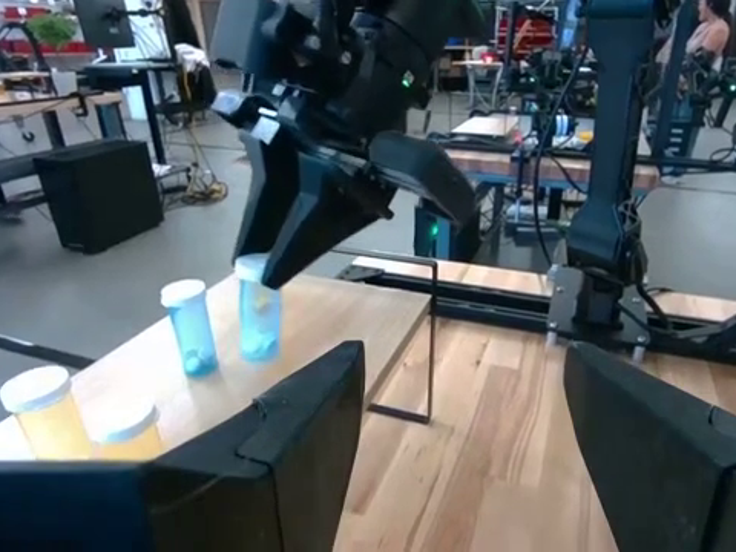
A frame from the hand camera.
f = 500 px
[request] What up/down adjustment of the end effector, in its own frame, centers it on the yellow bottle at 36,391?
[reply] A correction of 2.8 in down.
[request] With a tolerance of 2 in, is the gripper pointed at the blue bottle at 261,307?
[reply] no
[request] Say whether the yellow bottle at 36,391 is left of the gripper.
[reply] yes
[request] If we only count the gripper's forward direction, how far is the yellow bottle at 36,391 from the fingertips?
[reply] Around 4.0 in to go.
